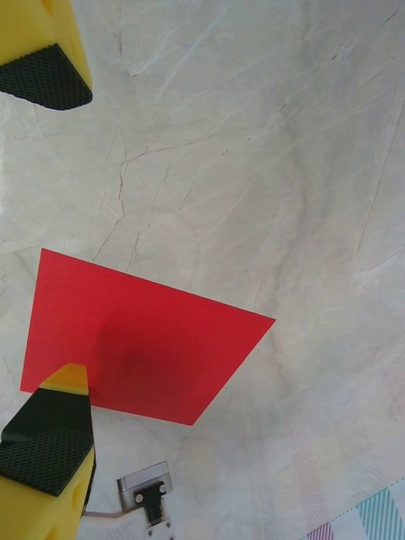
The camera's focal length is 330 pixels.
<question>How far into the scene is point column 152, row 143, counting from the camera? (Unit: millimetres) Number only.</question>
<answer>189</answer>
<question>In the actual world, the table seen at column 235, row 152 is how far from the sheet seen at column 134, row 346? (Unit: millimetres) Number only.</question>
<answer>189</answer>
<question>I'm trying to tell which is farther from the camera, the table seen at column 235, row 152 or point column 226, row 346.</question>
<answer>point column 226, row 346</answer>
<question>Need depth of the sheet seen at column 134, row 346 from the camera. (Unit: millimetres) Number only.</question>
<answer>295</answer>
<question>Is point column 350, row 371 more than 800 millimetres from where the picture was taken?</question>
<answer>No</answer>
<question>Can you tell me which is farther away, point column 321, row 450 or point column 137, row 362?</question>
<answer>point column 321, row 450</answer>
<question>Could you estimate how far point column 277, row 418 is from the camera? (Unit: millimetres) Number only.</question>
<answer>375</answer>
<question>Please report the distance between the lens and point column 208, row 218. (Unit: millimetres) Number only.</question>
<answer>220</answer>
